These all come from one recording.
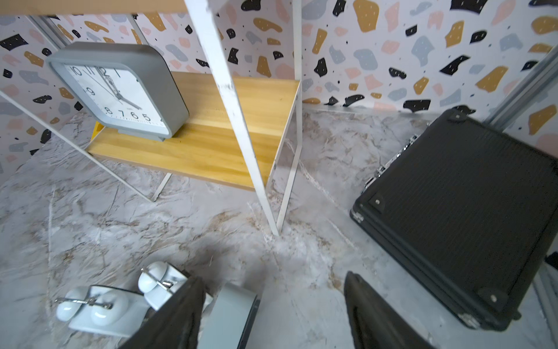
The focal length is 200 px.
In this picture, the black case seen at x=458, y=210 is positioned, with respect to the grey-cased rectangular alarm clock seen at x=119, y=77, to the right.
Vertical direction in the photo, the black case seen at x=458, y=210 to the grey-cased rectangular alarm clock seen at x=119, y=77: up.
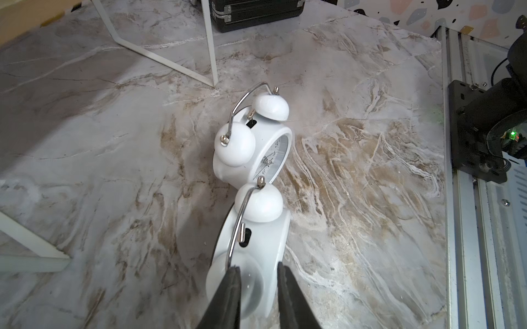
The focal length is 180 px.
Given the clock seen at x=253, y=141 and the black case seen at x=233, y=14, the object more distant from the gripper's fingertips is the black case.
